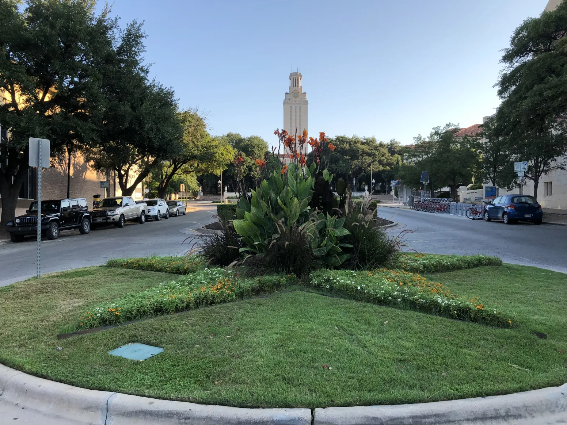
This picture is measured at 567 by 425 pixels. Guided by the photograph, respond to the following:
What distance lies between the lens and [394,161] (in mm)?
76722

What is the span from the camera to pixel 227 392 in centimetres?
306

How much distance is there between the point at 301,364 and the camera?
3536 millimetres

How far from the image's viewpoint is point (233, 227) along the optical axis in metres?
7.85

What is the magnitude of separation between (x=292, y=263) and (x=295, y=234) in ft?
1.79

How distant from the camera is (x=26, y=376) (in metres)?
3.48

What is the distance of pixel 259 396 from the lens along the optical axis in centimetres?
299

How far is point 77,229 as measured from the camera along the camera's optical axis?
2266cm

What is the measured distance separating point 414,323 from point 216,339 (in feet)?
7.31

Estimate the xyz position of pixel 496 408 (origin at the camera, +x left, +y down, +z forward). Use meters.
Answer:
(-1.54, 1.42, 2.91)

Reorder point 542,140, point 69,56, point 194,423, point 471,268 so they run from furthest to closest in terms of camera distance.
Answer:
point 542,140, point 69,56, point 471,268, point 194,423

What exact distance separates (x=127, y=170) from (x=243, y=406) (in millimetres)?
30783

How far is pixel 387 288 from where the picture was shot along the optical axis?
567 centimetres

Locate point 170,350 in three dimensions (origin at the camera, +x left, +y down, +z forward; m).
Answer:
(1.10, 1.35, 3.92)

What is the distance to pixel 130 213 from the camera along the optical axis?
24.8 meters

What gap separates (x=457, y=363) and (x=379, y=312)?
1496 mm

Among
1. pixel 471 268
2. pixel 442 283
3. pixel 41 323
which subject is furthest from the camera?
pixel 471 268

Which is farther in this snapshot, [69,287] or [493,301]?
[69,287]

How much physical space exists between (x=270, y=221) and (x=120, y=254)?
6712 millimetres

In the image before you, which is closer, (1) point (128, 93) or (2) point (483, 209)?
(1) point (128, 93)

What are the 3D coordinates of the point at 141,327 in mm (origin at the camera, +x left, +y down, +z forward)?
(1633, 1322, 4601)

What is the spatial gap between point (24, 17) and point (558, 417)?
21.6 m

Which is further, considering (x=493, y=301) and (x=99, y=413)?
(x=493, y=301)
